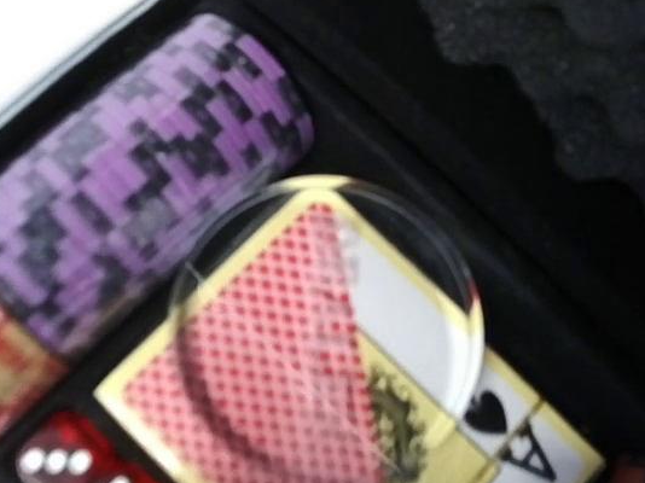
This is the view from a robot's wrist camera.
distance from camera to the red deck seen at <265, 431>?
around 116 millimeters

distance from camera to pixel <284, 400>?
around 118 millimeters

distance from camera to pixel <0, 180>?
around 108 millimeters

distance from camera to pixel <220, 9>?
around 127 millimeters

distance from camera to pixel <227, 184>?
around 119 millimeters

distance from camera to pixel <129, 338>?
around 120 millimeters

